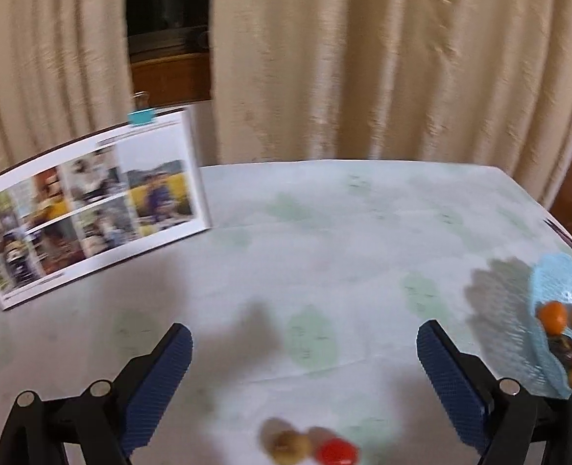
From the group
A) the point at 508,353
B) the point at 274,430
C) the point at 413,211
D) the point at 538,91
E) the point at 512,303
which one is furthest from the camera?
the point at 538,91

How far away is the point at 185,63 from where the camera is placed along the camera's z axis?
0.551 metres

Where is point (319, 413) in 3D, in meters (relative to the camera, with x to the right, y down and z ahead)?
(0.023, 0.133, 0.191)

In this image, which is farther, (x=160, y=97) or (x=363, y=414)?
(x=160, y=97)

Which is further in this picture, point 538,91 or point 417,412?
point 538,91

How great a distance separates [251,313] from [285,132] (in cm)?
45.9

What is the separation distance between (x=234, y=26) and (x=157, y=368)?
1.910ft

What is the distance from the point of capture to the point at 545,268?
241mm

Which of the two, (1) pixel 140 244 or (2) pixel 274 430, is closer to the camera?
(2) pixel 274 430

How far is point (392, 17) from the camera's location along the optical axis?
17.05 inches

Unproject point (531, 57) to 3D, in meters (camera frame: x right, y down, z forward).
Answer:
(0.677, -0.509, 0.525)

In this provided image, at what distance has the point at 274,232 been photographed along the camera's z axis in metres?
0.348

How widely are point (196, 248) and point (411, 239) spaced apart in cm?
25.1

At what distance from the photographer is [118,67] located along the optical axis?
17.87 inches

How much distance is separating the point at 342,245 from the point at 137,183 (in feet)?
0.769

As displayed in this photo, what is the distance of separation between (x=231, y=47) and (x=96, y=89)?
10.55 inches

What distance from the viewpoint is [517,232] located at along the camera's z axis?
36.6 centimetres

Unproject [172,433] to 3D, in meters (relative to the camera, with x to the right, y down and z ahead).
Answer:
(-0.085, 0.144, 0.172)

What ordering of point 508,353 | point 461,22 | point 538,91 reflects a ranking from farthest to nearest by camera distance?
point 538,91 > point 461,22 > point 508,353

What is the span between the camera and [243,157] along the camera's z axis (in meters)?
0.664

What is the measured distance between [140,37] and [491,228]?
2.804ft

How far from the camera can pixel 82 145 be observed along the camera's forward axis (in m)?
0.245

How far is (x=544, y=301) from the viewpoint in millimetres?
241
